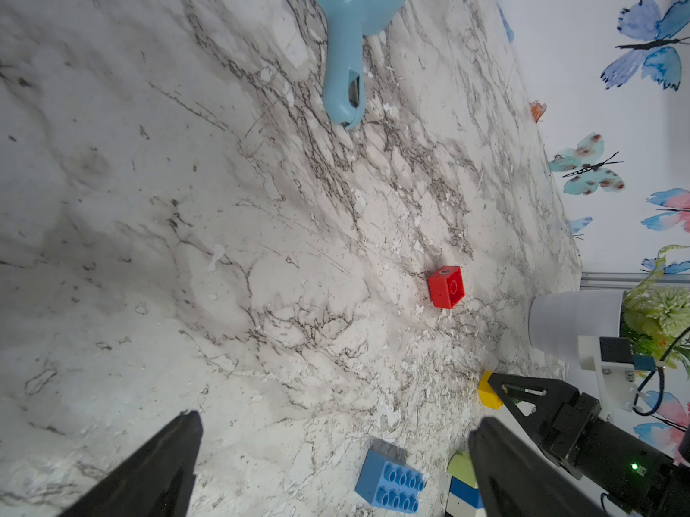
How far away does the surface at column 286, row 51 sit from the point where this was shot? 7.6 inches
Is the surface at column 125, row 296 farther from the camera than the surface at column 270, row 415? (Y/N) N
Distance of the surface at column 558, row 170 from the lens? 23.6 inches
